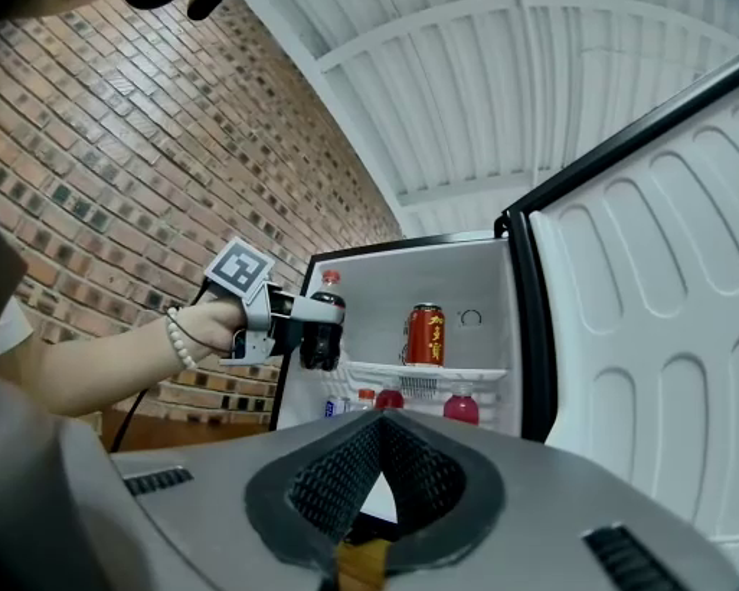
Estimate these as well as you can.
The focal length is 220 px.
Q1. is the spot at (x=542, y=411) closer than 36 centimeters to the camera
A1. yes

Q2. Estimate how far the spot at (x=347, y=332) lies from the spot at (x=471, y=411) in the physical scene. In cm, please.
A2. ~33.8 centimeters

Q3. Given 16 centimeters, is the spot at (x=306, y=338) nearer the camera than that?
A3. no

Q4. Need the closer of the spot at (x=333, y=140) and the spot at (x=260, y=287) to the camera.
A4. the spot at (x=260, y=287)

Q5. Does the spot at (x=507, y=172) appear closer to the camera than the spot at (x=347, y=332) in this picture?
A5. no

Q6. What depth would a depth sensor at the camera report for the spot at (x=471, y=411) (cm)?
A6. ~31.3 centimeters

